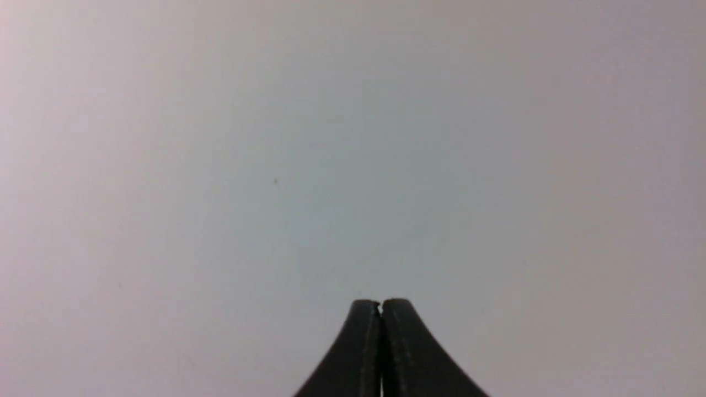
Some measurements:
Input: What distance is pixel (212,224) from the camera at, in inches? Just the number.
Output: 24.9
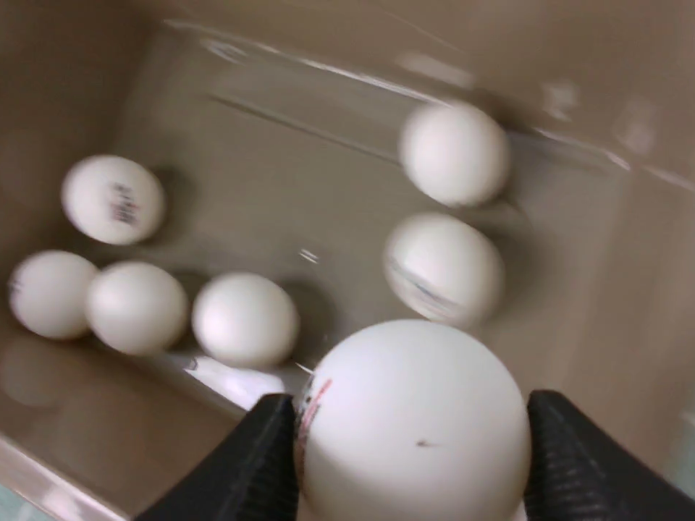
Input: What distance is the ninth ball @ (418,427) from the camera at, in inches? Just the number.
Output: 3.8
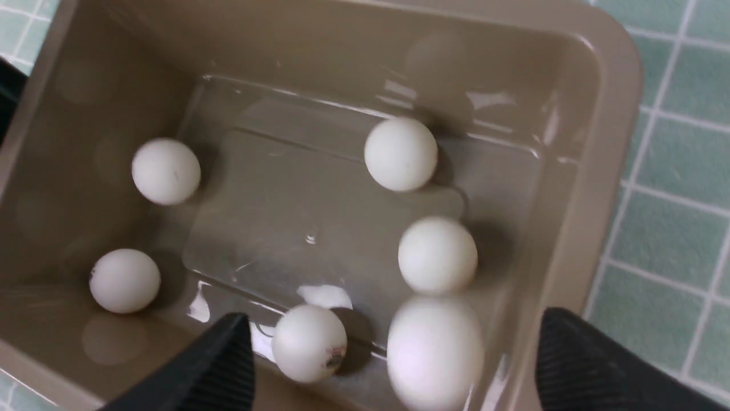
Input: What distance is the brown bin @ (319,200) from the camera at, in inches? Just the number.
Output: 12.8
